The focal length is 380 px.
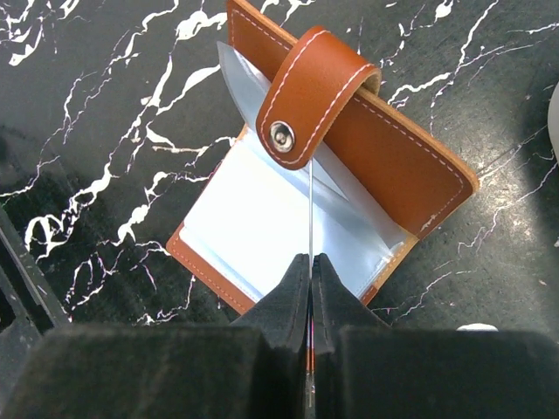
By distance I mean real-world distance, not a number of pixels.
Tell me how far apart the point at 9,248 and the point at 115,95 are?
0.138m

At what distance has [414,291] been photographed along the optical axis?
0.173m

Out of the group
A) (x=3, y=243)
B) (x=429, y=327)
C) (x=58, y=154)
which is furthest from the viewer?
(x=3, y=243)

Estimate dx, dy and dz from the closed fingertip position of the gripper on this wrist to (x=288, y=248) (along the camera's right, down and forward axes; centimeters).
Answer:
(-0.8, -0.2, 3.0)

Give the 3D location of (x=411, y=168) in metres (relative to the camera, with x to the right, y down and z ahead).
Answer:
(0.042, -0.013, 0.117)

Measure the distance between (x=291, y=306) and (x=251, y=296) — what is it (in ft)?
0.340

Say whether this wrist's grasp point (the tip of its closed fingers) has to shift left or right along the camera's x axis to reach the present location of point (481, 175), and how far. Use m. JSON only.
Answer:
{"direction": "right", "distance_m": 0.077}

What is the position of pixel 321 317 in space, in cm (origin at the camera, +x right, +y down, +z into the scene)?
(1.0, 2.4, 8.4)

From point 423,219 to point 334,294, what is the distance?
0.052m

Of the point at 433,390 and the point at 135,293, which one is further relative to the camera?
the point at 135,293

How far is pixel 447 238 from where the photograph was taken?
0.166 meters

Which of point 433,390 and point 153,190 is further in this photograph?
point 153,190

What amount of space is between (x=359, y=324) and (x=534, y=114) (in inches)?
5.22

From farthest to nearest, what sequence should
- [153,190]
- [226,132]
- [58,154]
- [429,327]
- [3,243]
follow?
1. [3,243]
2. [58,154]
3. [153,190]
4. [226,132]
5. [429,327]

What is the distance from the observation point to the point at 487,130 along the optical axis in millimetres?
158

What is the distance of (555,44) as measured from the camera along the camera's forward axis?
0.479ft

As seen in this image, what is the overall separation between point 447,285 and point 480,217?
34 millimetres

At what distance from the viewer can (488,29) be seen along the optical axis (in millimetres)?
155

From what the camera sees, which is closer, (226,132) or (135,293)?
(226,132)

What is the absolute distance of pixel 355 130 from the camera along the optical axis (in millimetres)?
120

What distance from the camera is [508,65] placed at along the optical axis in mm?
153

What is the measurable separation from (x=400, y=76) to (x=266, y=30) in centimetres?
7.8

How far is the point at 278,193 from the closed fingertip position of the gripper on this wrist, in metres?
0.043

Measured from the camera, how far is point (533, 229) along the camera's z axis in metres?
0.152

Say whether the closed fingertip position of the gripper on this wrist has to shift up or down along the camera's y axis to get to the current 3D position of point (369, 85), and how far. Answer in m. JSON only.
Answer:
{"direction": "up", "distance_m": 0.058}

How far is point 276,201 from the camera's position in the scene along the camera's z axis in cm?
17.9

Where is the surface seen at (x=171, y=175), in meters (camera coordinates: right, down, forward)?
(-0.061, -0.019, 0.223)
